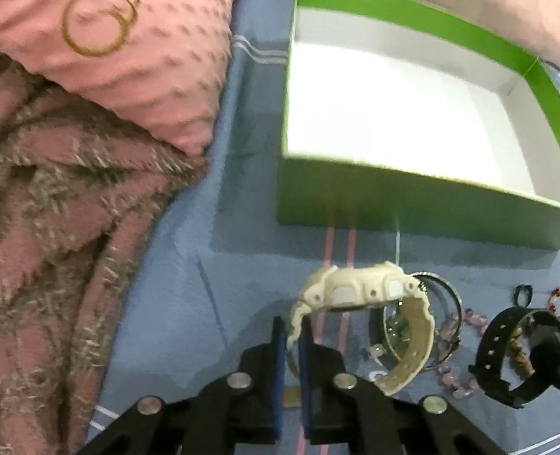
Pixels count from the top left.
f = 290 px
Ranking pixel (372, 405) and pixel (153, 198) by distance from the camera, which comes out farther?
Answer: Pixel (153, 198).
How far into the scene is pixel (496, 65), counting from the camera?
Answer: About 220 millimeters.
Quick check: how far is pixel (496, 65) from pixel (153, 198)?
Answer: About 363 millimeters.
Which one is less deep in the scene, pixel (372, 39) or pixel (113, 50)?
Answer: Pixel (113, 50).
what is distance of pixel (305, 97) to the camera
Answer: About 217 millimeters.
